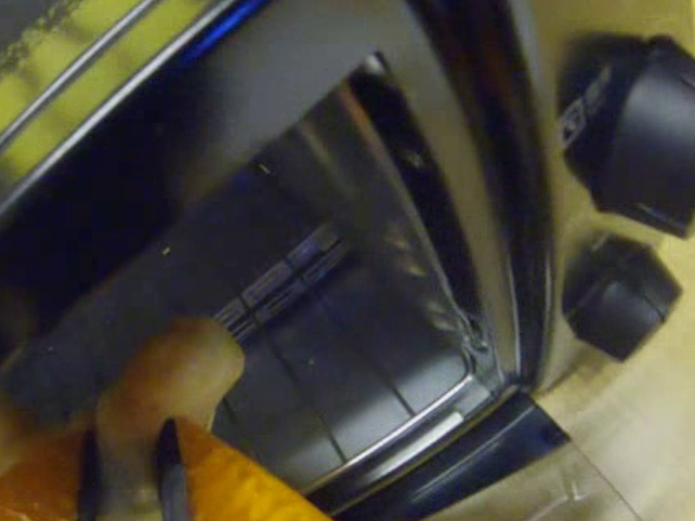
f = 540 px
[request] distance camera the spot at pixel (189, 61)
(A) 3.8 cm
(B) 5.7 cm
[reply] (B)
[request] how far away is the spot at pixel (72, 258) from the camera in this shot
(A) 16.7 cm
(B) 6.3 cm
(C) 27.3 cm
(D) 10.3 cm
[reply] (B)
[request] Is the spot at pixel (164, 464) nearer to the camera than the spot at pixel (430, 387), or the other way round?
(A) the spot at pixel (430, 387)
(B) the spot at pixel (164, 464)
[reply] (B)
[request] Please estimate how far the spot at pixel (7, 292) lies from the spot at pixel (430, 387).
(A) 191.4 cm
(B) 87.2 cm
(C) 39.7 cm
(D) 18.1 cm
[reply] (D)
